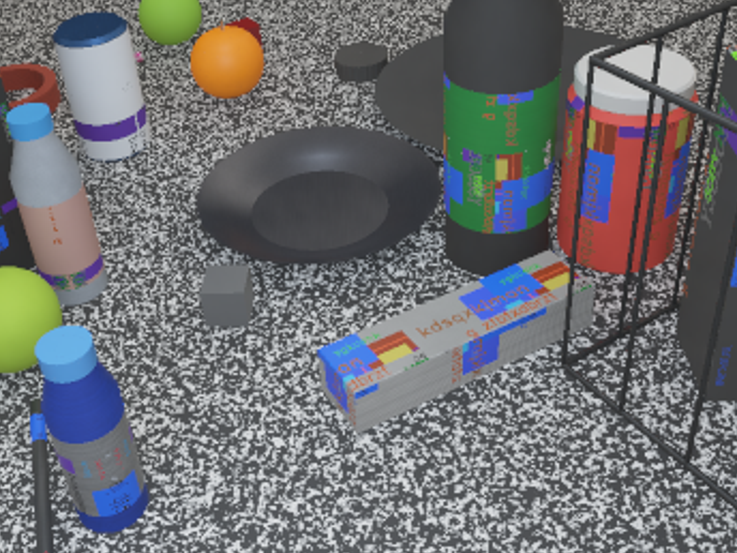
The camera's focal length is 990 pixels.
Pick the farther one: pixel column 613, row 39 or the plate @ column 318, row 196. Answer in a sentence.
Between the plate @ column 318, row 196 and pixel column 613, row 39, the one that lies farther from the camera is pixel column 613, row 39.
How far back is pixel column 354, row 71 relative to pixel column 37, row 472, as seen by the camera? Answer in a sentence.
The front-to-back separation from pixel column 37, row 472 back to pixel column 354, row 71 is 14.9 inches.
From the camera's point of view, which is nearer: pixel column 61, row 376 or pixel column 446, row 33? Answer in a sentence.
From the camera's viewpoint, the closer of pixel column 61, row 376 and pixel column 446, row 33 is pixel column 61, row 376.
